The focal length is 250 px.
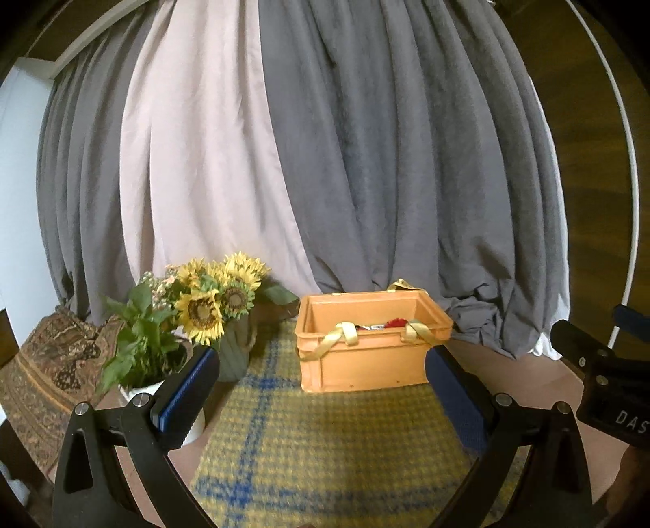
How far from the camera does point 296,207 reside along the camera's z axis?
0.58 metres

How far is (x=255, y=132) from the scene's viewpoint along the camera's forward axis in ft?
1.69

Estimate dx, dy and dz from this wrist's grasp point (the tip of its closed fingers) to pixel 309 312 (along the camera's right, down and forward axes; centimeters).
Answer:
(-2.8, 4.4, 40.6)

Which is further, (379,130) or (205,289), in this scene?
(379,130)

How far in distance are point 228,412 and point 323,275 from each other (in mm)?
407

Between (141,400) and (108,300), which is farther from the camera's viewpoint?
(108,300)

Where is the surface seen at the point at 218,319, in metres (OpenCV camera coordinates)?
(-0.169, 0.071, 0.376)

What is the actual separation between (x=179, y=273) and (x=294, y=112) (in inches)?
16.55

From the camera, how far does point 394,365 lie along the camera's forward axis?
443 millimetres

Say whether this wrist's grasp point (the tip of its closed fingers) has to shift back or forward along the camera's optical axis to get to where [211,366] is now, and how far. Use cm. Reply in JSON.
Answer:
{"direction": "back", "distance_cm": 3.3}

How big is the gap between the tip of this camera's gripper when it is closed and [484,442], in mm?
95

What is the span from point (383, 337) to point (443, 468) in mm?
251

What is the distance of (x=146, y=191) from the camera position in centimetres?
51.0

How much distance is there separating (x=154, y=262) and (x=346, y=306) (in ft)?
1.80

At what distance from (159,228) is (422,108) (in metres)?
0.67

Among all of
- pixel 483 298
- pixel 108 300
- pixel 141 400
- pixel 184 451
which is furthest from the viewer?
pixel 483 298

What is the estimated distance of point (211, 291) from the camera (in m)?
0.38

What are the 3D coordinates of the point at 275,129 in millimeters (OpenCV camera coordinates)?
(-114, -349, 514)

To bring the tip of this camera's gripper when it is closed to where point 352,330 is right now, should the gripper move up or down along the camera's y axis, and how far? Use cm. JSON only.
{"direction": "down", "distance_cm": 5.5}

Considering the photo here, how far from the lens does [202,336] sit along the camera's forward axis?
14.88 inches

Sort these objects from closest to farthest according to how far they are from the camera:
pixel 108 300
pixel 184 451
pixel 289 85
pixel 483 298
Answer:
pixel 108 300, pixel 184 451, pixel 289 85, pixel 483 298

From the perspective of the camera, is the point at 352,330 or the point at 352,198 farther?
the point at 352,198

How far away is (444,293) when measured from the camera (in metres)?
0.66

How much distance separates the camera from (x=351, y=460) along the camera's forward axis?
298 millimetres

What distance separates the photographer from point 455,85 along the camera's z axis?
1.253 ft

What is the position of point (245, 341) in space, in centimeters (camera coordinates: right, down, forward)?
(-16.0, 13.4, 48.6)

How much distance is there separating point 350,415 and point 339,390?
2.48 inches
